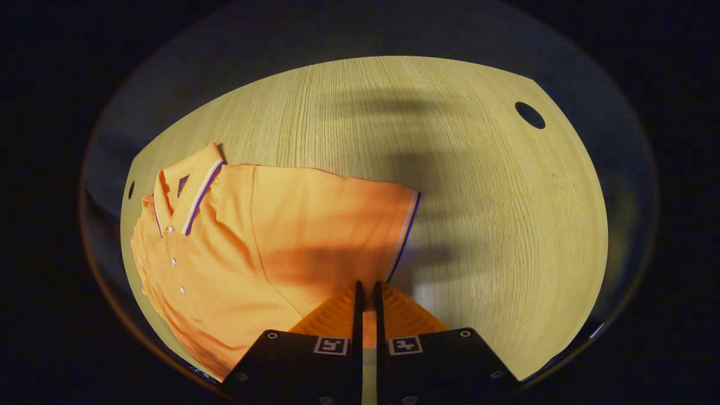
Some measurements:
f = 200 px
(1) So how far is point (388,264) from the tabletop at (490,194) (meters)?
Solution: about 0.115 meters
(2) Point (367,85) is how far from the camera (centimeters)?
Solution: about 19.2 centimeters
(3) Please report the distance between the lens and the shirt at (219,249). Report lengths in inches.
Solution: about 5.8 inches
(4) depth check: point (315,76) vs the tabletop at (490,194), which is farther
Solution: point (315,76)
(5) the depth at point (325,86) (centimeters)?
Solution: about 19.8 centimeters
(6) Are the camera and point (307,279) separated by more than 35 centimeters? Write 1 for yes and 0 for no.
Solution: 0
